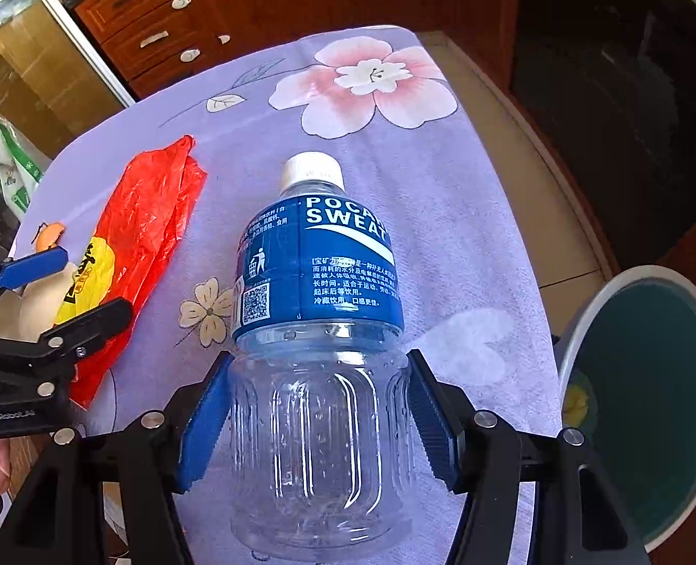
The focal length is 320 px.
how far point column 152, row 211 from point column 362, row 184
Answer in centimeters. 13.8 centimeters
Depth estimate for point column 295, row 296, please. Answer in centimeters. 9.1 centimeters
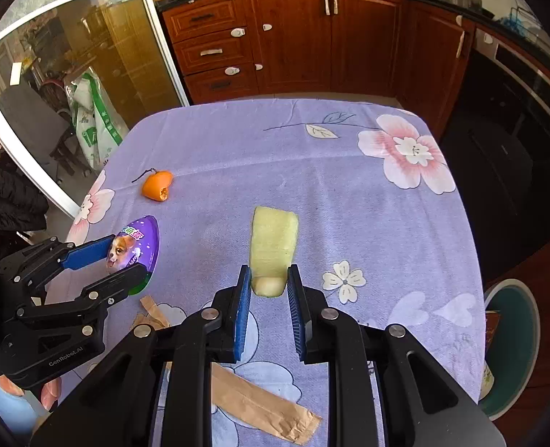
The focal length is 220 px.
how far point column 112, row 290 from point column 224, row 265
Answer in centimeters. 11.2 centimeters
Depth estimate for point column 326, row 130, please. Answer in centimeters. 29.2 centimeters
